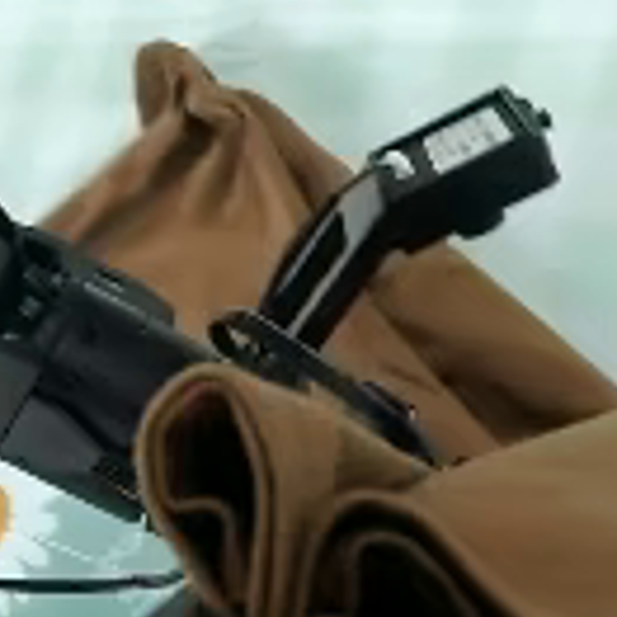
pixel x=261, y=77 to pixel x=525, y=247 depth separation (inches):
4.2
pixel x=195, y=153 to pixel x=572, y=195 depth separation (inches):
4.2
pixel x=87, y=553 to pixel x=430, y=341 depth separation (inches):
4.6
